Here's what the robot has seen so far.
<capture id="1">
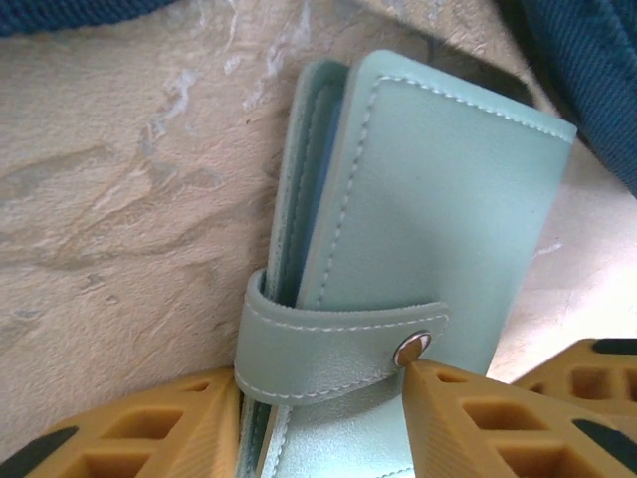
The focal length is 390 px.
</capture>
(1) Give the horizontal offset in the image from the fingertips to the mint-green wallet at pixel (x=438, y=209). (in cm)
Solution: 2.5 to the right
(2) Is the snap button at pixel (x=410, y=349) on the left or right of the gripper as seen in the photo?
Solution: right
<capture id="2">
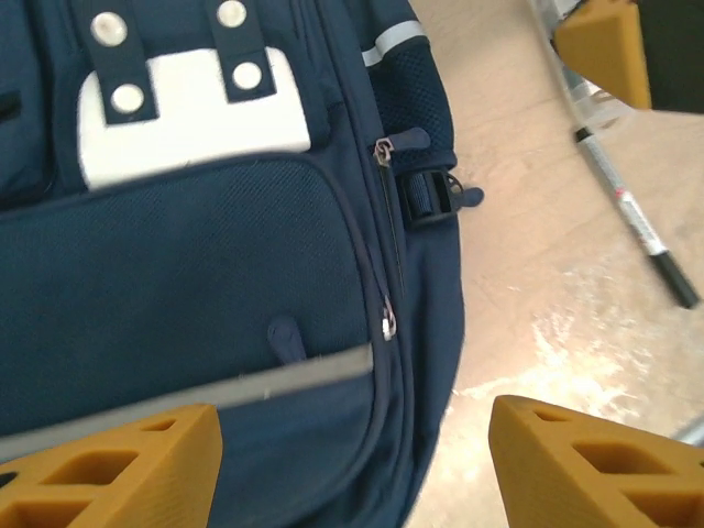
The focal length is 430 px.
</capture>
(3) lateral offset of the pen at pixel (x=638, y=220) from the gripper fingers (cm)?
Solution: 20.1 to the right
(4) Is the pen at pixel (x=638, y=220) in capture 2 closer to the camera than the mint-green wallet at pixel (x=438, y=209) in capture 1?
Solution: no
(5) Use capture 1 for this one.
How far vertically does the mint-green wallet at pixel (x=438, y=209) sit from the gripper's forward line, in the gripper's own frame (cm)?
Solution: 4.2 up
